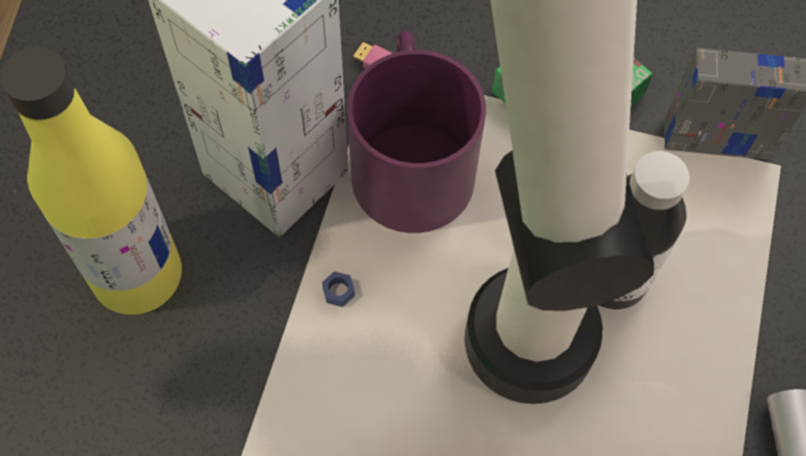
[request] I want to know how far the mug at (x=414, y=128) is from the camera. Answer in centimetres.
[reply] Roughly 75.0 cm.
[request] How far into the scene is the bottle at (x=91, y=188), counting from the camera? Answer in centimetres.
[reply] Roughly 55.5 cm.
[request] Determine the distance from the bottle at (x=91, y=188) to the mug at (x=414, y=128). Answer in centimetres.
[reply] Roughly 26.4 cm.
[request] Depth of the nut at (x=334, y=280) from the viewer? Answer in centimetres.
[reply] Roughly 69.5 cm.
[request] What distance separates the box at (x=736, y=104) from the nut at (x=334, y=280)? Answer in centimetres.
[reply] Roughly 28.6 cm.
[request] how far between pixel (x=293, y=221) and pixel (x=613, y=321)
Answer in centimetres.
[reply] Roughly 22.3 cm.
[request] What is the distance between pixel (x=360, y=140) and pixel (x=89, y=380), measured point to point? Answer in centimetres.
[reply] Roughly 23.0 cm.
